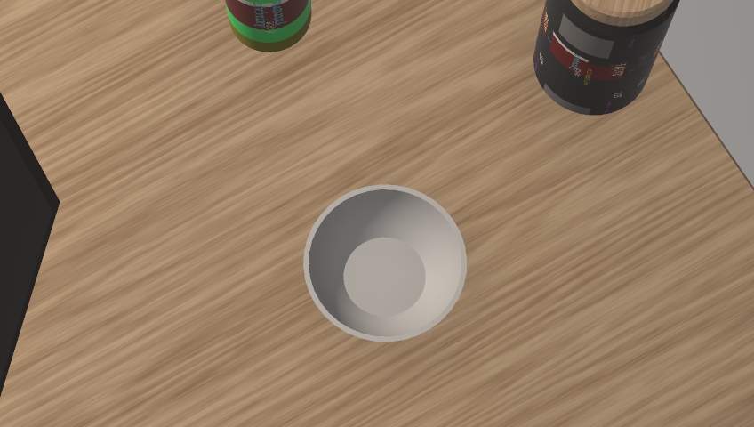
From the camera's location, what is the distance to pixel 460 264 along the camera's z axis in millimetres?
973

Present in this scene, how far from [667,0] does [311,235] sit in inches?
9.30

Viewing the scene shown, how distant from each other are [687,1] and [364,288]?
90.0 centimetres

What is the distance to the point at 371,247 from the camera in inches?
39.54

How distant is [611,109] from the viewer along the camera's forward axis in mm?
1023

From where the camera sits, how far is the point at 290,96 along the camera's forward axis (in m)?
1.037

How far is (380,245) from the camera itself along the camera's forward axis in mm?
1005

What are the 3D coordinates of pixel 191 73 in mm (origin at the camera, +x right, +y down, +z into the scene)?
(-111, -84, 1041)

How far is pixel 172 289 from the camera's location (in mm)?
1000

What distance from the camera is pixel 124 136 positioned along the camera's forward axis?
3.374ft

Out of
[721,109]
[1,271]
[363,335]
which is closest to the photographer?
[1,271]

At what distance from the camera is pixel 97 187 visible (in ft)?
3.342

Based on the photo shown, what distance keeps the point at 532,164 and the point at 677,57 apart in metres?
0.790

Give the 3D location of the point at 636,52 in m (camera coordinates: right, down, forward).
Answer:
(0.141, -0.088, 0.942)

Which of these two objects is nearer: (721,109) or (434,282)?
(434,282)

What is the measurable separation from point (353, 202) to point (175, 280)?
0.113 meters

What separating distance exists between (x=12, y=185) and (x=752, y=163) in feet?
3.511

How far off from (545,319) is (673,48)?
2.755 ft

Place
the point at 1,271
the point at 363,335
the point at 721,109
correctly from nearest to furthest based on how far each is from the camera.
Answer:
the point at 1,271 → the point at 363,335 → the point at 721,109

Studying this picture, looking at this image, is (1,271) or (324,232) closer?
(1,271)

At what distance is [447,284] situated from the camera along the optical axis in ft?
3.228

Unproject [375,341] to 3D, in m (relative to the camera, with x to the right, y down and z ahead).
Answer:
(-0.001, 0.070, 0.957)

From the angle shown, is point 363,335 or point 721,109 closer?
point 363,335
